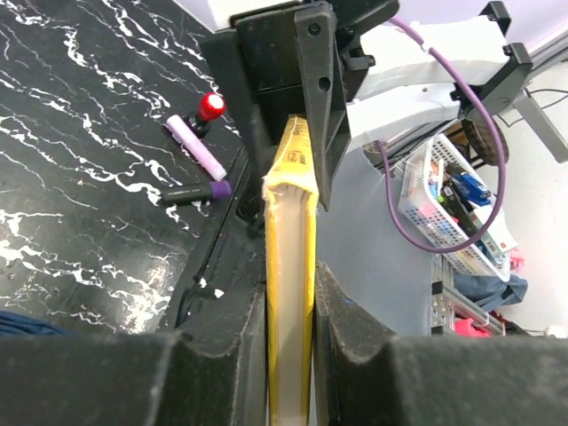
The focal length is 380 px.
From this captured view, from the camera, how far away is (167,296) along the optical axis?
49.0cm

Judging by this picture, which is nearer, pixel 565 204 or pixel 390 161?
pixel 390 161

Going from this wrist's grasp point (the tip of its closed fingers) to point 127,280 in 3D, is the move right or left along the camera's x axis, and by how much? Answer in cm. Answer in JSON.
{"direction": "left", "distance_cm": 19.2}

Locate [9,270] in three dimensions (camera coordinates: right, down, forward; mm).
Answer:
(-284, 59, 401)

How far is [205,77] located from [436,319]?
2.225 ft

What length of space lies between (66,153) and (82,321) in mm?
208

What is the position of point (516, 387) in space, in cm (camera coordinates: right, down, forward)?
(1.9, 1.4, 3.0)

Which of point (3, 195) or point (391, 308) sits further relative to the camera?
point (391, 308)

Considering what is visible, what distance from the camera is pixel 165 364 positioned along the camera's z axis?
33mm

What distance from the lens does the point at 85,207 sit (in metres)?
0.472

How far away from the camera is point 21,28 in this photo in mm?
511

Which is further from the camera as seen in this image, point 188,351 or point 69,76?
point 69,76

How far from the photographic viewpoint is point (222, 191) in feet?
1.924

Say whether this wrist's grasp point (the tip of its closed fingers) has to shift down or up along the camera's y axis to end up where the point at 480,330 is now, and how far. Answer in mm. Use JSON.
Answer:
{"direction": "down", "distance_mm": 261}

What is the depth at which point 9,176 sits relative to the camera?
1.428 feet

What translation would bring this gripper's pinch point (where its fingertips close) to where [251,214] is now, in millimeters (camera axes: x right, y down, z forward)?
(-54, -17, 468)

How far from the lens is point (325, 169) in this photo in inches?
10.20

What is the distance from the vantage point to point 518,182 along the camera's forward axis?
2.021 metres

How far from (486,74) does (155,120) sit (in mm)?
453

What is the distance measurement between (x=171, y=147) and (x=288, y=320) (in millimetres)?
518

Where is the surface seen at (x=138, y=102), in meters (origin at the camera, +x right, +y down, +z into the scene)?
(-0.216, -0.164, 0.575)

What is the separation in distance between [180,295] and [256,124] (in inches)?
12.64

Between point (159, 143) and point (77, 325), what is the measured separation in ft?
0.899

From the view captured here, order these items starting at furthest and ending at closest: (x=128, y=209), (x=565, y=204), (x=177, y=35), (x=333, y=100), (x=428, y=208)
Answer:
(x=565, y=204)
(x=428, y=208)
(x=177, y=35)
(x=128, y=209)
(x=333, y=100)

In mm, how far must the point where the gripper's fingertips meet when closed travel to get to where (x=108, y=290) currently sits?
373

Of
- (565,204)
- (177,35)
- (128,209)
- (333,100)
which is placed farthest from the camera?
(565,204)

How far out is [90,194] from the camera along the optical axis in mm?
482
